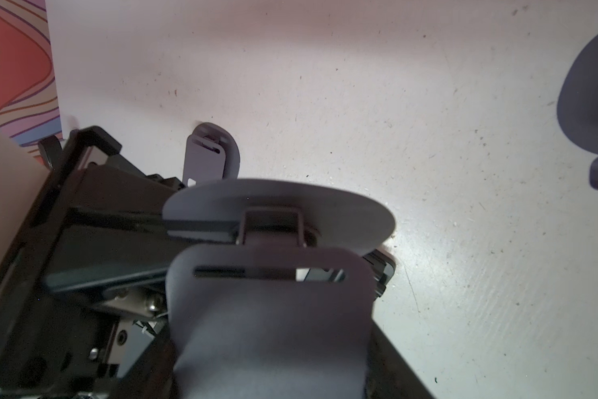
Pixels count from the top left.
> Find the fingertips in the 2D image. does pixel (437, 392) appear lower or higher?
Pixel (437, 392) is lower in the 2D image.
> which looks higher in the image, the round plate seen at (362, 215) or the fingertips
The round plate seen at (362, 215) is higher in the image.
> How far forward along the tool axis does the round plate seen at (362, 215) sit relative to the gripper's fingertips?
Still 2.0 cm.
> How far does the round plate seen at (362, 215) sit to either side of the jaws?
For the round plate seen at (362, 215): 3.2 cm to the right.
